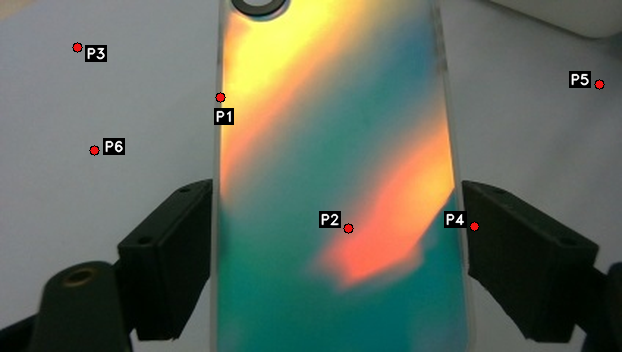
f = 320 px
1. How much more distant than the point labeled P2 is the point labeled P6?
12.5 cm.
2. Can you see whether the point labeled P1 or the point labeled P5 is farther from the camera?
The point labeled P5.
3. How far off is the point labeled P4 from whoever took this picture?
8.8 cm.
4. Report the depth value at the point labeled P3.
25.3 cm.
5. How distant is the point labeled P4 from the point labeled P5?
20.4 cm.
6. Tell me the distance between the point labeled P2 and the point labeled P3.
28.7 cm.
